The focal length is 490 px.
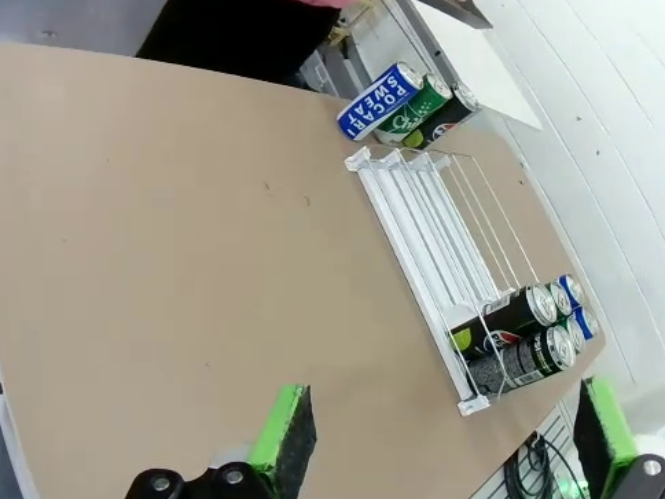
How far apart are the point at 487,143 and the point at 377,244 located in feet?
1.986

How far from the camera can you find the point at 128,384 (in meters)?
0.360

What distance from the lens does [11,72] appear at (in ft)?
1.302

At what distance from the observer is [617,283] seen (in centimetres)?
183.7

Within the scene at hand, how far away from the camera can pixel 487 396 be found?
0.596m

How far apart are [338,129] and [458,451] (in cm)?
47.4

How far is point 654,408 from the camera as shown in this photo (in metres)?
1.724

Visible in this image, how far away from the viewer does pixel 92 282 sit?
37.8 centimetres

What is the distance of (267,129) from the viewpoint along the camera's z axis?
24.00 inches

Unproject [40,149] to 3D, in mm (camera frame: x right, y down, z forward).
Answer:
(-266, -90, 391)

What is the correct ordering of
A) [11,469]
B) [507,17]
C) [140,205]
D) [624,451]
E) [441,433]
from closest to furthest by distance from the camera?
1. [624,451]
2. [140,205]
3. [441,433]
4. [11,469]
5. [507,17]

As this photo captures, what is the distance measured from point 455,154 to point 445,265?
31.7 cm

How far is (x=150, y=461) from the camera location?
0.341 metres

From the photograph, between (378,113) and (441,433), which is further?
(378,113)

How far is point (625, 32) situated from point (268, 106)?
1854 millimetres

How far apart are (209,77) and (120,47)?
1.409m

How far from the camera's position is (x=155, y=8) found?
1.916 meters

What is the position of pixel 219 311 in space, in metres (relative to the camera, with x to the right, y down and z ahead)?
(-0.105, 0.056, 0.448)

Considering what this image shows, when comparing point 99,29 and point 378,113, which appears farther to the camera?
point 99,29

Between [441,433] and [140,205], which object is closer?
[140,205]

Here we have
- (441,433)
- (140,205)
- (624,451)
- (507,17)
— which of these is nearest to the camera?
(624,451)

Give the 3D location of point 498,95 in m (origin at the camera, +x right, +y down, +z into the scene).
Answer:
(0.504, -0.479, 1.422)

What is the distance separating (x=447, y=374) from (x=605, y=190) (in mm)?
1632
